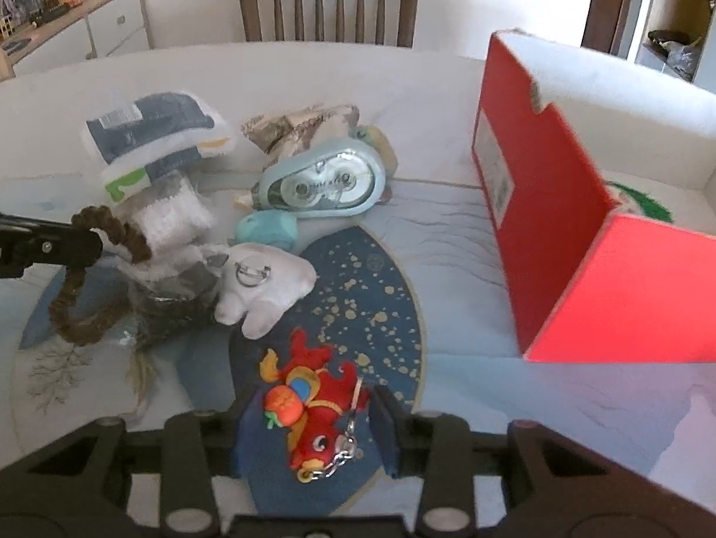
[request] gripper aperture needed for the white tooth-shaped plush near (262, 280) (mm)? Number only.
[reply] 41
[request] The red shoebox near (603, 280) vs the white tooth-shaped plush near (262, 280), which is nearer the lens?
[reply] red shoebox
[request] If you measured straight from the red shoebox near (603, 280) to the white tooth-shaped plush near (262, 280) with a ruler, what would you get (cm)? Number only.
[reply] 16.6
